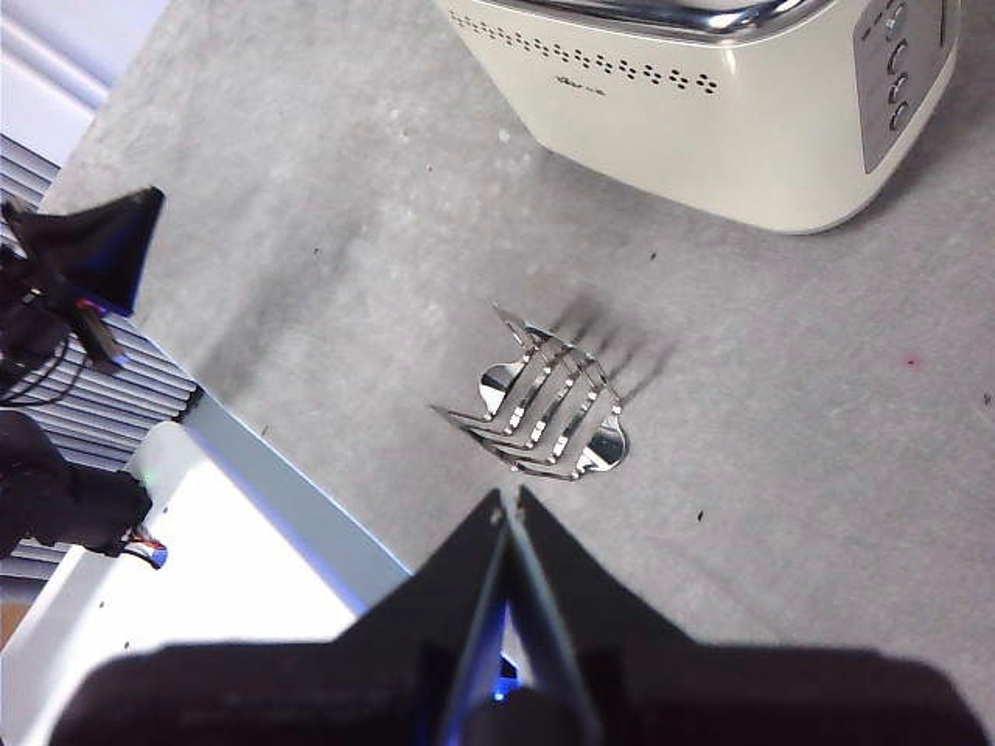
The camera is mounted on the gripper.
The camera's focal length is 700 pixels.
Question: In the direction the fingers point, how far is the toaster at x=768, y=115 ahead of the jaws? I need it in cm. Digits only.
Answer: 21.2

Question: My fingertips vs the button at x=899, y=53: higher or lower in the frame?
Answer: lower

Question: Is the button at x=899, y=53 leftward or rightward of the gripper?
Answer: right

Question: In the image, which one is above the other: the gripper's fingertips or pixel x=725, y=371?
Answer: pixel x=725, y=371

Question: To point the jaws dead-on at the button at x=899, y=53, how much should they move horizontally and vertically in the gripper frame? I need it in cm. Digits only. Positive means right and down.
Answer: 16.5, -9.0

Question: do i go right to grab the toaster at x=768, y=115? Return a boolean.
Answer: true

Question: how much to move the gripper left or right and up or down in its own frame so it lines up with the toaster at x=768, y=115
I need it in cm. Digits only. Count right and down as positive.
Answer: 10.9, -6.5

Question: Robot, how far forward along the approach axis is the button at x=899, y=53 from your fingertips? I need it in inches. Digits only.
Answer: 8.8

